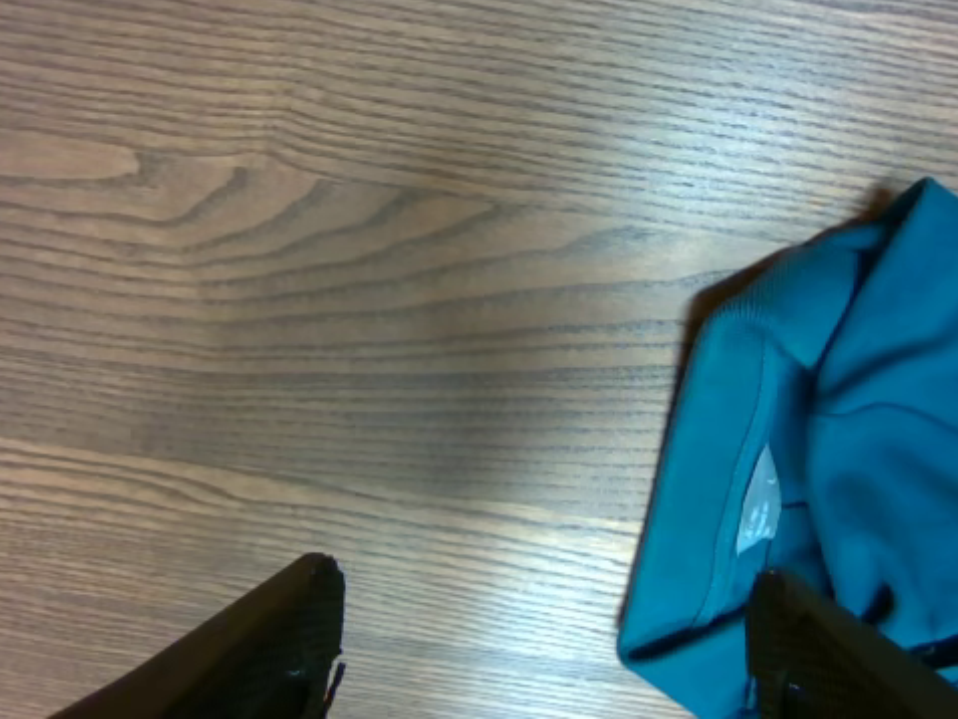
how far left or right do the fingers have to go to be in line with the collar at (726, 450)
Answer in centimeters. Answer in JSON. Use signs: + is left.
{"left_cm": -6.7}
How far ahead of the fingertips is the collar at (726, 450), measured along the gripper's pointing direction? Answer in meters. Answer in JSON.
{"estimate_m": 0.138}
